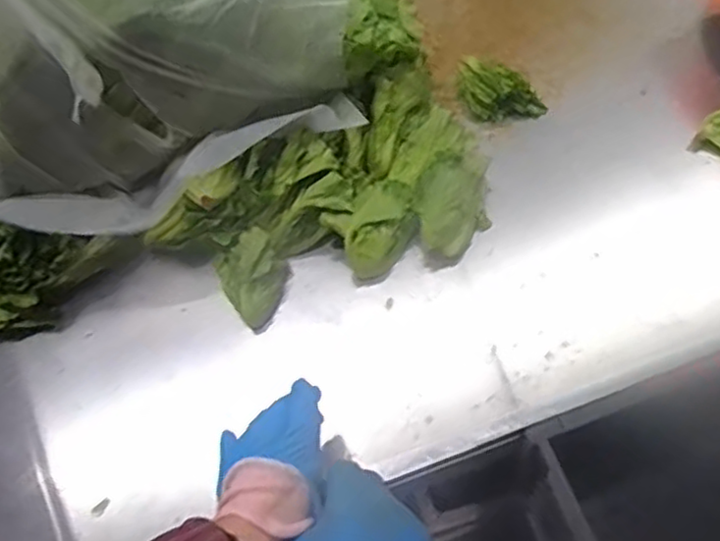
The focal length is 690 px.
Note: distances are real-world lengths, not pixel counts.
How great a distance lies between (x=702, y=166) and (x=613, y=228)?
0.151m

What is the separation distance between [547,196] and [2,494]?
64.3 cm

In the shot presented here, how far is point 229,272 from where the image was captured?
752mm

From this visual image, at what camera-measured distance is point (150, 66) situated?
0.691 meters

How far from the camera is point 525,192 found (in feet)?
2.606

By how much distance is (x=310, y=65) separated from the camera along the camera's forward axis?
71.0cm

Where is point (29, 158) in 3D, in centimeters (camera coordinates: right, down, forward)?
(-34.2, -11.9, 73.6)

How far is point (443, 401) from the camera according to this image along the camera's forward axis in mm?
683

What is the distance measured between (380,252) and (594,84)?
1.253 feet

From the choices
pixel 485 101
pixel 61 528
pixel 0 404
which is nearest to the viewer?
pixel 61 528

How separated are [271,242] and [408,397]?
8.69 inches

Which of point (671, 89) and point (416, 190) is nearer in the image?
point (416, 190)

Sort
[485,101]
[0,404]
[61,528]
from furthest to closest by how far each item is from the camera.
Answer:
[485,101]
[0,404]
[61,528]

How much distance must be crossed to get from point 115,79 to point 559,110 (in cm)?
52.6

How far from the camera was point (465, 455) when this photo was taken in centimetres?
64.8

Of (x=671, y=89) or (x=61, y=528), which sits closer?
(x=61, y=528)

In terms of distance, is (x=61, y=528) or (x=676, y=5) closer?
(x=61, y=528)

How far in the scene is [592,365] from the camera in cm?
67.6

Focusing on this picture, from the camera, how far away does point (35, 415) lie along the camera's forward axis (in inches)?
29.18

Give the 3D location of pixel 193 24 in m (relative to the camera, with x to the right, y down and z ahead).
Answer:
(-0.158, -0.237, 0.656)

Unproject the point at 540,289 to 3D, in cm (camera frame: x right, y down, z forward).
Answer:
(19.4, 1.9, 72.7)

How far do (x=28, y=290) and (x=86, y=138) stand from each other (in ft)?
0.584

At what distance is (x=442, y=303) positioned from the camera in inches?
28.81
